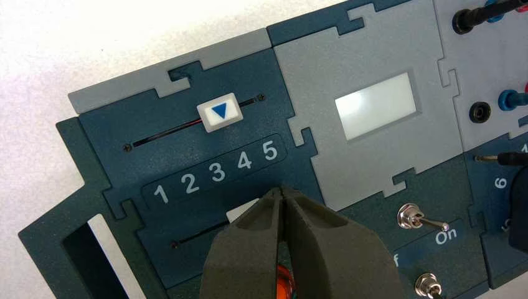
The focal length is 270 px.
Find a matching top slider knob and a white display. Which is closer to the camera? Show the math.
Matching top slider knob: at (218, 113), depth ~ 12.2 cm
White display: at (376, 106), depth ~ 15.6 cm
Compare the depths: 12.2 < 15.6
Closer: matching top slider knob
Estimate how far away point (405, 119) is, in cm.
16.1
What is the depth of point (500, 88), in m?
0.171
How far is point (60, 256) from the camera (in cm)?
13.1
